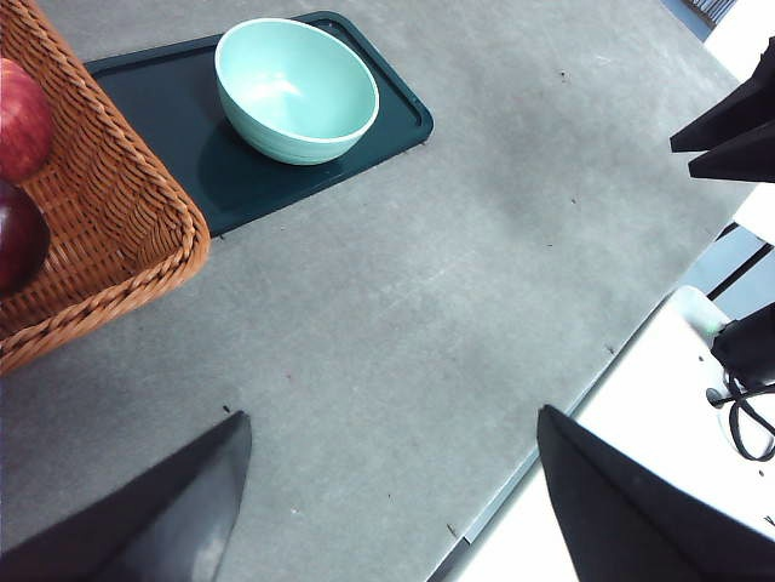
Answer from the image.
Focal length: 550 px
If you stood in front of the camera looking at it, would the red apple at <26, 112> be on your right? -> Yes.
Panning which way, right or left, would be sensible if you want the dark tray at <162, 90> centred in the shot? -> Left.
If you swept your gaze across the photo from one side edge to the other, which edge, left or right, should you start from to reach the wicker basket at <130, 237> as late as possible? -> Right.
